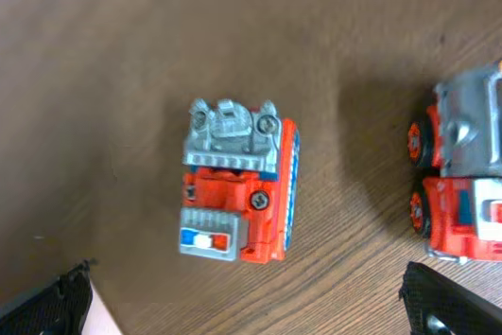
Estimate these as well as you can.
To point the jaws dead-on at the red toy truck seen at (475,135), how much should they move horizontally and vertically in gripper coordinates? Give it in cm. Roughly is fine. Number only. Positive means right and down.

11, -3

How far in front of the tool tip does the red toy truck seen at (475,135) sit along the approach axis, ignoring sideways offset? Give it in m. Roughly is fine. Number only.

0.06

